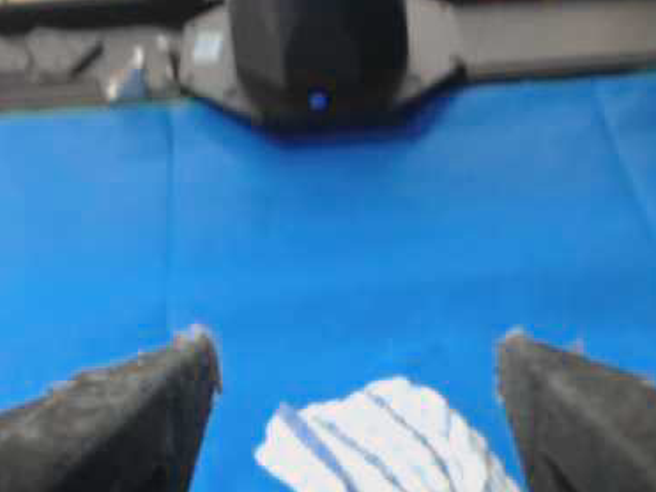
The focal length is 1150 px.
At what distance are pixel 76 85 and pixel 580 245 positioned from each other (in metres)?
0.390

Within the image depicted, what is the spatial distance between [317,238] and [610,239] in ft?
0.560

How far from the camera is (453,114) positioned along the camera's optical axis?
785 millimetres

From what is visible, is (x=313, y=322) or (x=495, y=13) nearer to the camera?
(x=313, y=322)

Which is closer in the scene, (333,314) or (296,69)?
(333,314)

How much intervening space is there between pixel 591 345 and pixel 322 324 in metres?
0.142

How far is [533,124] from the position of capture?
770mm

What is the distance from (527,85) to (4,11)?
413 millimetres

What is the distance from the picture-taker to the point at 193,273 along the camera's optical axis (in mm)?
656

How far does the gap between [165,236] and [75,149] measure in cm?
12.4

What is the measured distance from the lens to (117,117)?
0.798 m

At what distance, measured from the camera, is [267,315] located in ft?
2.043

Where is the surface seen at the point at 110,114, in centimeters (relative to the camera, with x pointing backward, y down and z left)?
(-80.2, -9.0, 15.0)

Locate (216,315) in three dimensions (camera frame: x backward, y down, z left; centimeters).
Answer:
(-62.5, 3.8, 6.0)

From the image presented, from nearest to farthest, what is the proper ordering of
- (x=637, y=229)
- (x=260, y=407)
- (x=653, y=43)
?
(x=260, y=407), (x=637, y=229), (x=653, y=43)

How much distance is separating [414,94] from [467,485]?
0.385m

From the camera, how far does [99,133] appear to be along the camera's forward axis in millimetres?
782

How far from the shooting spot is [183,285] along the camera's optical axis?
648mm

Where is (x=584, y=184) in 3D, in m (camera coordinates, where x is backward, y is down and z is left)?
(-0.709, -0.038, -0.158)

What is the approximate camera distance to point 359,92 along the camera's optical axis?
780 mm

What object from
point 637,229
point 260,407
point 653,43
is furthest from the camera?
point 653,43

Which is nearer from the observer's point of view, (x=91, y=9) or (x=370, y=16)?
(x=370, y=16)

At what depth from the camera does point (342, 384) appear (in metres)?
0.577
